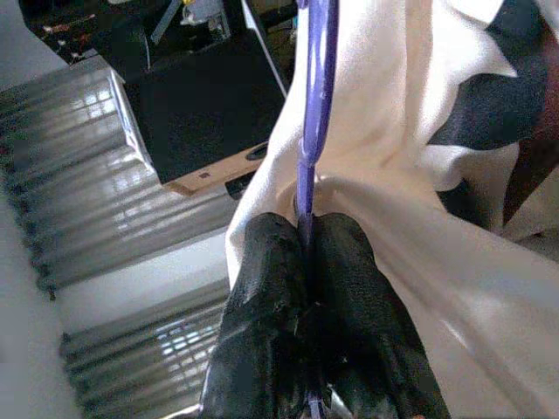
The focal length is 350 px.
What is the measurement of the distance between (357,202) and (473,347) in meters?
0.053

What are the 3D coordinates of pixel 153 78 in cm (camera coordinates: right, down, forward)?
(-30.3, -31.2, 86.4)

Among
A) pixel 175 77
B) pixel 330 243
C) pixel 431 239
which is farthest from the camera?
pixel 175 77

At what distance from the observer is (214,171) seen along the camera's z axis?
88.1 cm

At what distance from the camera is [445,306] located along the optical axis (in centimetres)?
10.5

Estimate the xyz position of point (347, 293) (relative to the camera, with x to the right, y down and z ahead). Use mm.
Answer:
(13, 16, 65)

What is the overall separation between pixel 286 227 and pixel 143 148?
2.775ft

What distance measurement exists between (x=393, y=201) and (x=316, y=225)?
0.038 meters

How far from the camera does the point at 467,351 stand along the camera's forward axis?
0.101 m

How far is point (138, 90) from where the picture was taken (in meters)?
0.863

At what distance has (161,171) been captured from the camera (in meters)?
0.849

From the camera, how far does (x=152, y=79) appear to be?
33.98 inches

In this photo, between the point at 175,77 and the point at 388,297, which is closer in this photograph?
the point at 388,297

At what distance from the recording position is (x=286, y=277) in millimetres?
66

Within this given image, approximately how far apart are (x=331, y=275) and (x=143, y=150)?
0.860 meters

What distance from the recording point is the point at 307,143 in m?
0.070

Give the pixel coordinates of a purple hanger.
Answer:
(317, 96)

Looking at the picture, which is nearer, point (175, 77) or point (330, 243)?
point (330, 243)
